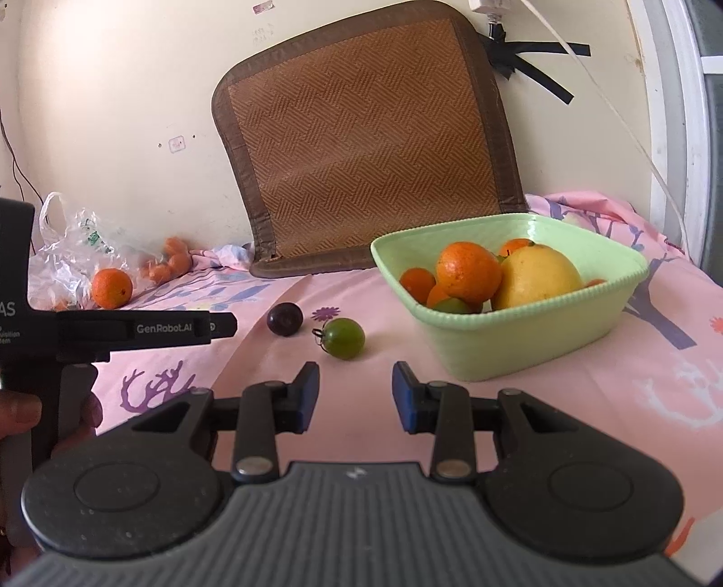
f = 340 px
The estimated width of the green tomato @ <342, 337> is 2.9 cm.
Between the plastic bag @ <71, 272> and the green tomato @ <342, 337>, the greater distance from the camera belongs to the plastic bag.
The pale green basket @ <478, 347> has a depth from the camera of 15.5 cm.
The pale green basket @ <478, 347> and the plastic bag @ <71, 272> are 62.4 cm apart.
